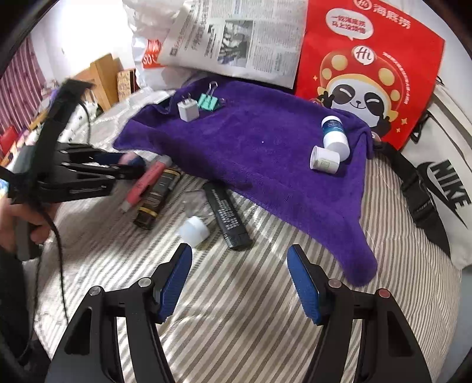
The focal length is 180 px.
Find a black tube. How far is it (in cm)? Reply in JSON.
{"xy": [229, 218], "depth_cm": 16.6}
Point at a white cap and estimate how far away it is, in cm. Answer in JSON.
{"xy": [194, 229], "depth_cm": 15.2}
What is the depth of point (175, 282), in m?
0.080
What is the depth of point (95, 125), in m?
0.309
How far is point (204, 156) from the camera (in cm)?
17.7
